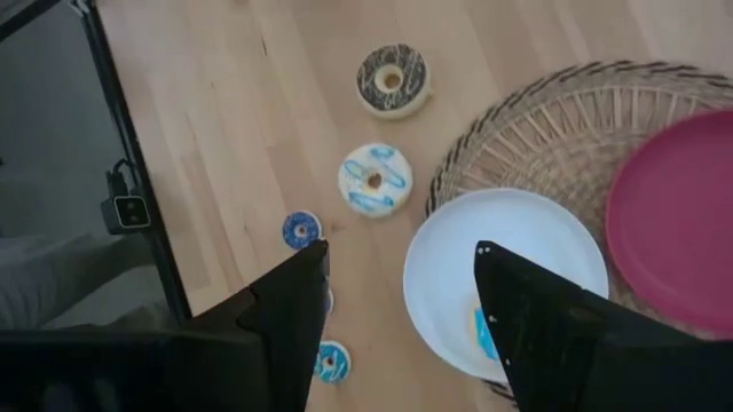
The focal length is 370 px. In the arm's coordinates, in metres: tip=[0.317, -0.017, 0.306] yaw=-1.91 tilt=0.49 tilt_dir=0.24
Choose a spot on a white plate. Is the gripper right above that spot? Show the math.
White plate: pixel (510, 216)
Where the gripper would land: (455, 235)
Offset right in the image ≈ 0.055 m
Offset up in the image ≈ 0.021 m
Image right, in the arm's axes = (cos(yaw), sin(yaw)) = (cos(-1.91), sin(-1.91)) = (-0.333, -0.943)
Image up, in the arm's axes = (-sin(yaw), cos(yaw)) = (0.943, -0.333)
Move = offset right × image right + offset up × image up = 0.055 × (-0.333, -0.943) + 0.021 × (0.943, -0.333) = (0.001, -0.059) m
New position = tip + move = (0.317, -0.017) + (0.001, -0.059) = (0.318, -0.076) m
Length of the move = √(0.001² + (-0.059)²) = 0.059 m
Lined up (within 0.02 m)? 0.059 ≥ 0.02, so no
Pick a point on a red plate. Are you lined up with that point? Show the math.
Red plate: pixel (670, 198)
Where the gripper would land: (455, 235)
Offset right in the image ≈ 0.201 m
Offset up in the image ≈ 0.038 m
Image right, in the arm's axes = (cos(yaw), sin(yaw)) = (cos(-1.91), sin(-1.91)) = (-0.333, -0.943)
Image up, in the arm's axes = (-sin(yaw), cos(yaw)) = (0.943, -0.333)
Move = offset right × image right + offset up × image up = 0.201 × (-0.333, -0.943) + 0.038 × (0.943, -0.333) = (-0.031, -0.202) m
New position = tip + move = (0.317, -0.017) + (-0.031, -0.202) = (0.286, -0.219) m
Length of the move = √((-0.031)² + (-0.202)²) = 0.204 m
Lined up (within 0.02 m)? 0.204 ≥ 0.02, so no
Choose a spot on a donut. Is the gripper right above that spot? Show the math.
Donut: pixel (375, 172)
Where the gripper would land: (455, 235)
Offset right in the image ≈ -0.085 m
Offset up in the image ≈ 0.070 m
Image right, in the arm's axes = (cos(yaw), sin(yaw)) = (cos(-1.91), sin(-1.91)) = (-0.333, -0.943)
Image up, in the arm's axes = (-sin(yaw), cos(yaw)) = (0.943, -0.333)
Move = offset right × image right + offset up × image up = -0.085 × (-0.333, -0.943) + 0.070 × (0.943, -0.333) = (0.094, 0.057) m
New position = tip + move = (0.317, -0.017) + (0.094, 0.057) = (0.411, 0.040) m
Length of the move = √(0.094² + 0.057²) = 0.110 m
Lined up (within 0.02 m)? 0.110 ≥ 0.02, so no
